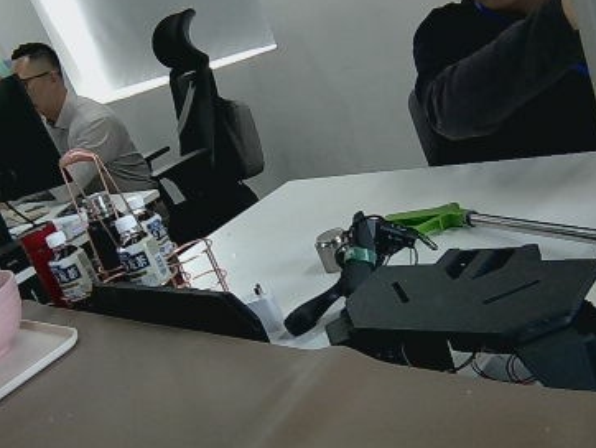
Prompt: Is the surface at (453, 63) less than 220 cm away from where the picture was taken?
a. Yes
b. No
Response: a. Yes

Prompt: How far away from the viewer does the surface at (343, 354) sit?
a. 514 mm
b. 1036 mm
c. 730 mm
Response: c. 730 mm

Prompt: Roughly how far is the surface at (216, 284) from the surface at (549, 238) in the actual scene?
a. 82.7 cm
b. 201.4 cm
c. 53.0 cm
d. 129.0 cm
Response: c. 53.0 cm

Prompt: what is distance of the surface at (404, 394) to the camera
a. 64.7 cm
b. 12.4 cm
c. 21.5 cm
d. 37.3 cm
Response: a. 64.7 cm

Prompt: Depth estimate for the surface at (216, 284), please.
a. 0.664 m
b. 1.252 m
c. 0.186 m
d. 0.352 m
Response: b. 1.252 m

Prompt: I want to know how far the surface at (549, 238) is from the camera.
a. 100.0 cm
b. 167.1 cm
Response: a. 100.0 cm

